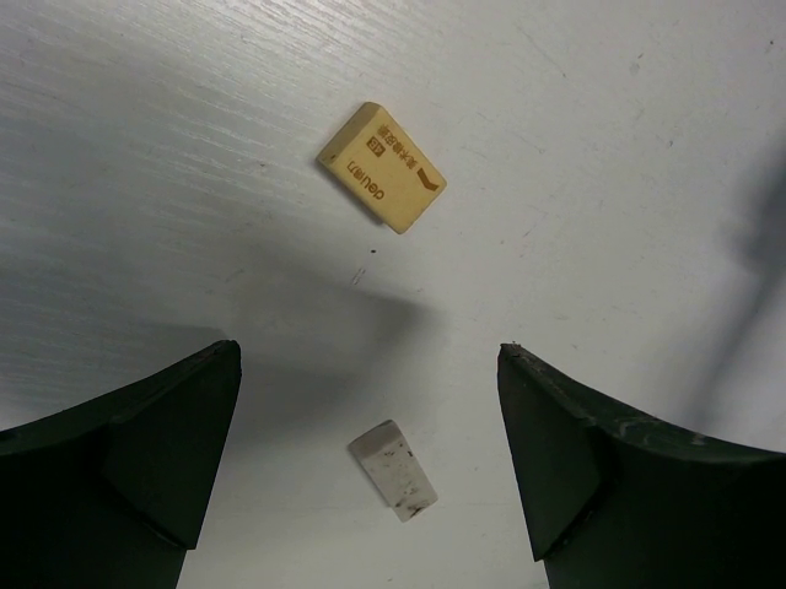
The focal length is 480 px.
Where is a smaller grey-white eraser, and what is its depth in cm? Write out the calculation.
Pixel: (383, 453)
Opposite edges: (375, 484), (414, 458)
Size in pixels = √((414 - 375)² + (484 - 458)²) = 47 px
Physical size ≈ 2.0 cm
Depth = focal length × physical size / size in pixels = 480 × 2.0 / 47 = 20.4 cm
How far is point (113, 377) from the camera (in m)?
0.146
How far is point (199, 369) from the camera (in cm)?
11.8
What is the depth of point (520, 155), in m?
0.167
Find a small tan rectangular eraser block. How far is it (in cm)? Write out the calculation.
Pixel: (372, 156)
Opposite edges: (342, 126), (427, 205)
Size in pixels = √((427 - 342)² + (205 - 126)²) = 116 px
Physical size ≈ 3.4 cm
Depth = focal length × physical size / size in pixels = 480 × 3.4 / 116 = 14.1 cm
